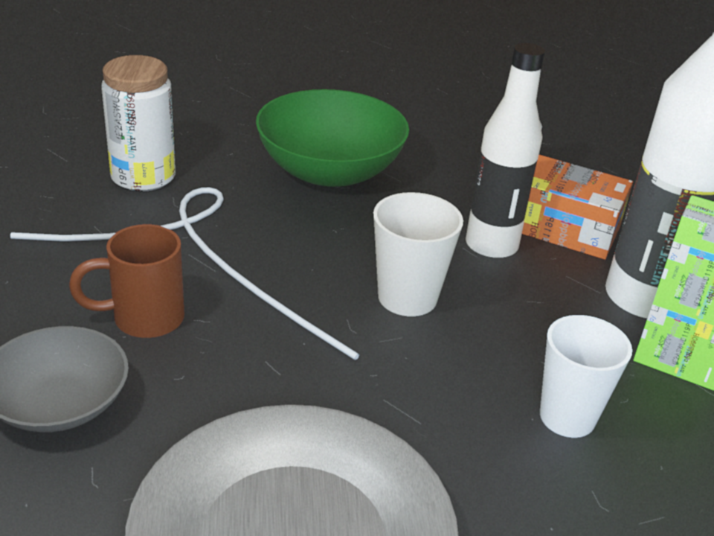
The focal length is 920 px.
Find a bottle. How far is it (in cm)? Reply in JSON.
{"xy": [508, 160], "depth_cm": 94.4}
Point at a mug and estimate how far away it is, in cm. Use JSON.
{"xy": [139, 286], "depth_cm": 83.2}
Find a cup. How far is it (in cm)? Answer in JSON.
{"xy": [576, 383], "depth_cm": 75.8}
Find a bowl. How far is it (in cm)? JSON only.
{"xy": [59, 377], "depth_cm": 81.1}
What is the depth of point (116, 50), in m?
1.378
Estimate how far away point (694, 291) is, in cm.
82.2
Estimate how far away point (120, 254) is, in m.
0.870
